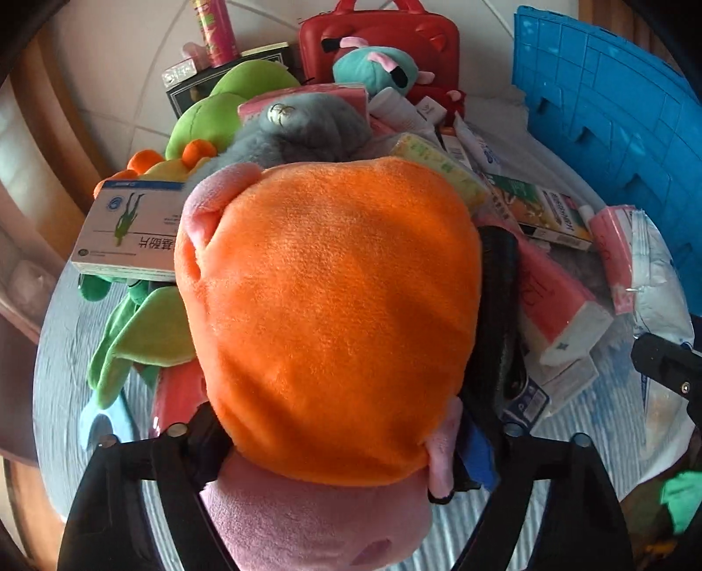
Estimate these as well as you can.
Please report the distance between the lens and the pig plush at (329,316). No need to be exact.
6 cm.
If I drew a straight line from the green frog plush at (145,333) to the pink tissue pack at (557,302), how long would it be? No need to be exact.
22 cm.
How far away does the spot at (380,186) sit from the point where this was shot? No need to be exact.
7 cm.
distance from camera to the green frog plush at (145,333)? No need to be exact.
11 cm.
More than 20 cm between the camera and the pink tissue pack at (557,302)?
No.
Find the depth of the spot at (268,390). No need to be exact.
7 cm.
